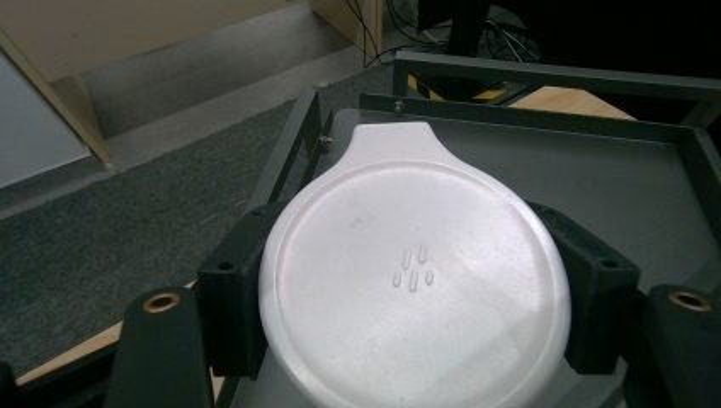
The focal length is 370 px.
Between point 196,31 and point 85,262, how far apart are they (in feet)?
2.898

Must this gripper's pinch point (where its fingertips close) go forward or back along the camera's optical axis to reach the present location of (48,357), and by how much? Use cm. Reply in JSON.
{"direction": "forward", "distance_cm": 82.6}

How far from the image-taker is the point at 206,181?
132.1 cm

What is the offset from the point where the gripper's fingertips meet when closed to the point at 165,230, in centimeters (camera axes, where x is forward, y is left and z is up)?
(107.5, 63.8, -7.4)

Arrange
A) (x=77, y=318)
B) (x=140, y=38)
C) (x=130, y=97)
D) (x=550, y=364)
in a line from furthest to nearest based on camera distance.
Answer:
(x=130, y=97) > (x=140, y=38) > (x=77, y=318) > (x=550, y=364)

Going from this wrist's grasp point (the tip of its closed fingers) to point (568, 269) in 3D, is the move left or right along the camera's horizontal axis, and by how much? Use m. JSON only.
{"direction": "right", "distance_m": 0.032}

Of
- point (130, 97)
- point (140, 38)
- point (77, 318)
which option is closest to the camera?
point (77, 318)

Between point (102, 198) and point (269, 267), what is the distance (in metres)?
1.495

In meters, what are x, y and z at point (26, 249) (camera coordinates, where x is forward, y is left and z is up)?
(1.151, 1.049, -0.138)

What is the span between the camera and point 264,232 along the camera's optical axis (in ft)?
0.272

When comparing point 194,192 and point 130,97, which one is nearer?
point 194,192

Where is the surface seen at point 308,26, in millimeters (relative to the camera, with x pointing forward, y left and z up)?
(2018, 285, 980)

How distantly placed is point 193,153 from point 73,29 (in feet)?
1.666

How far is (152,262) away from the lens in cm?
111.3

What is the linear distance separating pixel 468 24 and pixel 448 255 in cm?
144.0

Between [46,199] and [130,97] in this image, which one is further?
[130,97]

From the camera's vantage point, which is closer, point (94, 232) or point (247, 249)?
point (247, 249)

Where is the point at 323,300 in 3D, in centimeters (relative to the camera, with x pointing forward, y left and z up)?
(6.6, 0.7, -1.7)

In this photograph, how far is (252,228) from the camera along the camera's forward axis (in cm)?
8.4

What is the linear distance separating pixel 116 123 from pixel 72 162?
292mm

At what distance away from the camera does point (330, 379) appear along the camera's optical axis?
0.059m

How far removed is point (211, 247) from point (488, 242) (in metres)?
1.186

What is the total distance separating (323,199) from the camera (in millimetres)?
75

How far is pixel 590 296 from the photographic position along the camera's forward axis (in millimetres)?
66

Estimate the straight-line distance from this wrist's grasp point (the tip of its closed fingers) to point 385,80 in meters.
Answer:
1.683

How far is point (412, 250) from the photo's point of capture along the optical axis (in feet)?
0.227

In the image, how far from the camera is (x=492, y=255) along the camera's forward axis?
0.069 metres
